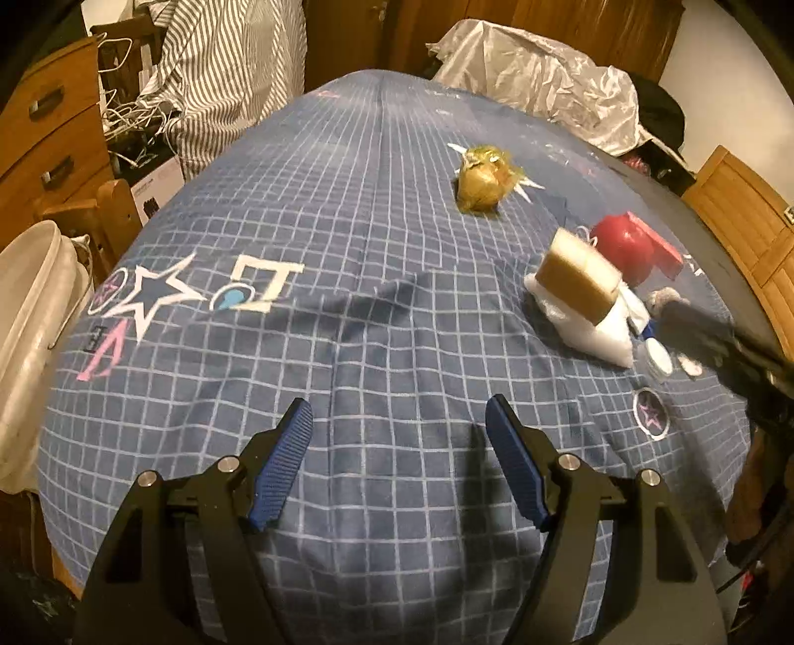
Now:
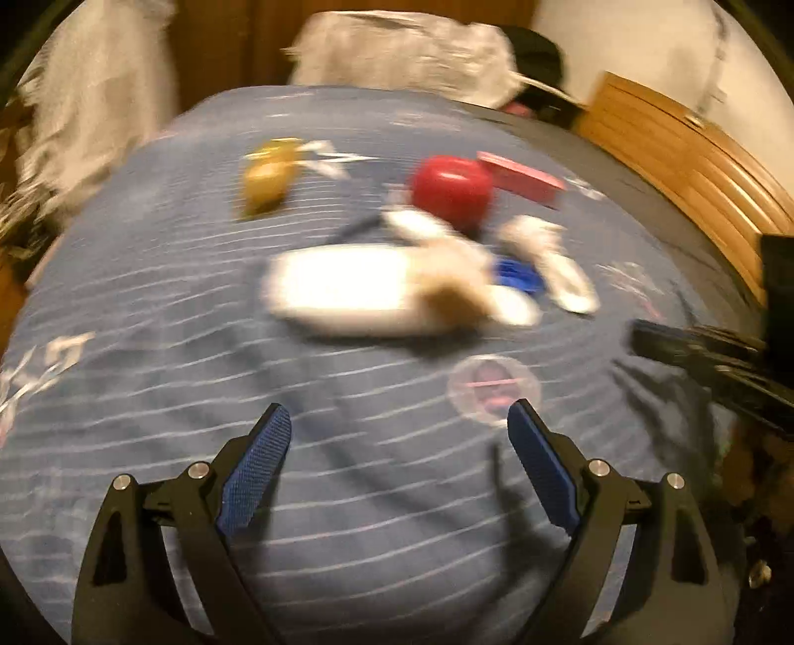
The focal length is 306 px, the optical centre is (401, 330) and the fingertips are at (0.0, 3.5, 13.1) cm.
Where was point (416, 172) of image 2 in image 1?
[601, 223]
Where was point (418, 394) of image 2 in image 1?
[617, 404]
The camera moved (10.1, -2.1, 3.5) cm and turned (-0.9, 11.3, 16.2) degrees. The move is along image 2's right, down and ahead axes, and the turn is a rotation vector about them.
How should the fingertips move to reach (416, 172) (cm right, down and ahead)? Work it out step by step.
In image 1: (601, 223)
Lens distortion: too large to triangulate
Depth ≈ 23.0 cm
Right of the camera ≈ 1.2 cm
Down from the camera ≈ -13.1 cm
From the fingertips = (right, down, depth) - fingertips = (1.2, -13.1, 23.0) - (0.0, 3.5, 13.1) = (1.2, -16.6, 9.9) cm
Is that point where the fingertips would close? no
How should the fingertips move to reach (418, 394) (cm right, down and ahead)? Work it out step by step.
In image 1: (617, 404)
Lens distortion: too large to triangulate
Depth ≈ 13.8 cm
Right of the camera = (x - centre x) · depth / focal length = (418 - 401) · 13.8 / 306 = 0.8 cm
Down from the camera = (y - centre y) · depth / focal length = (394 - 330) · 13.8 / 306 = 2.9 cm
From the fingertips = (right, down, depth) - fingertips = (0.8, 2.9, 13.8) - (0.0, 3.5, 13.1) = (0.8, -0.6, 0.7) cm
Is that point where the fingertips would close? maybe
